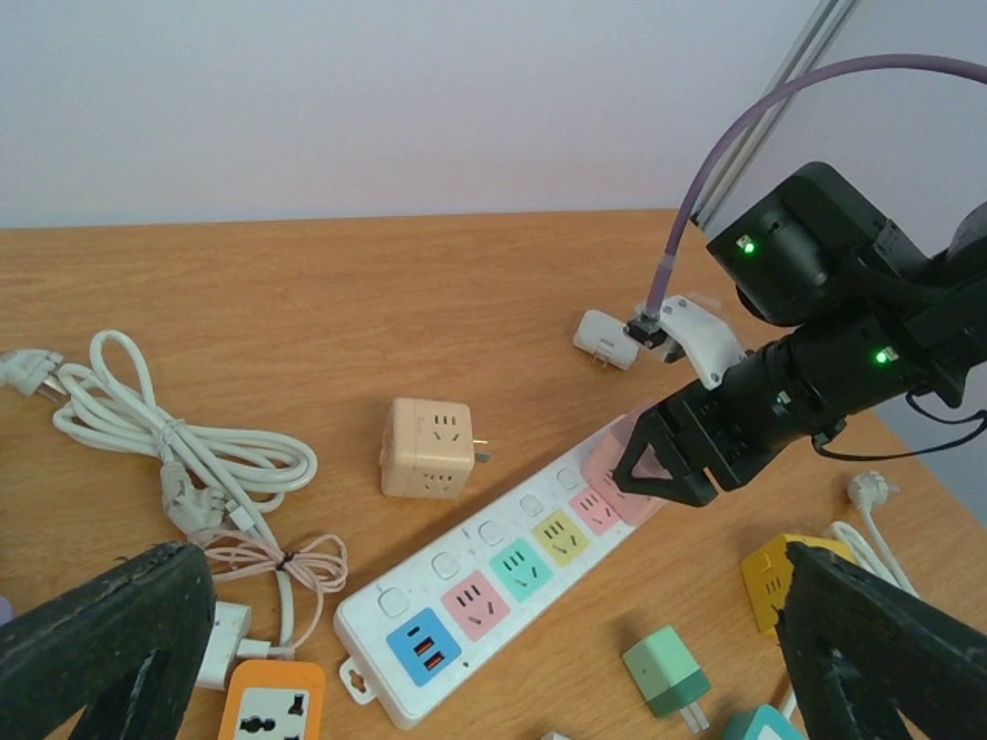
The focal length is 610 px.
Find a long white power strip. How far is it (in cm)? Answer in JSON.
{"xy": [423, 628], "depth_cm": 35.9}
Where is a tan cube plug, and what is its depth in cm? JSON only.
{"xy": [426, 454], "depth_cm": 41.1}
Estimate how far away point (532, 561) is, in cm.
41.0
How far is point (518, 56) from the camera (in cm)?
59.8
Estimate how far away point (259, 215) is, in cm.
60.9
